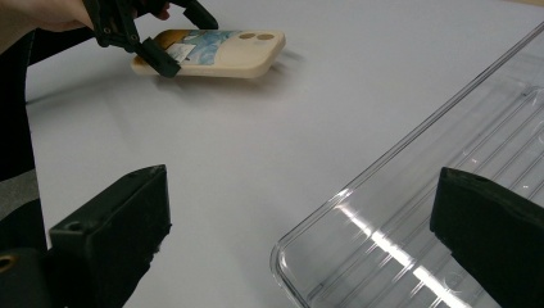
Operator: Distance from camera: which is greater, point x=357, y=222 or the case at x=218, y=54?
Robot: the case at x=218, y=54
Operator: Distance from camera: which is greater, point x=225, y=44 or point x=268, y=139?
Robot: point x=225, y=44
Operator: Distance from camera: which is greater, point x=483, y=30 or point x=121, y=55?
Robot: point x=121, y=55
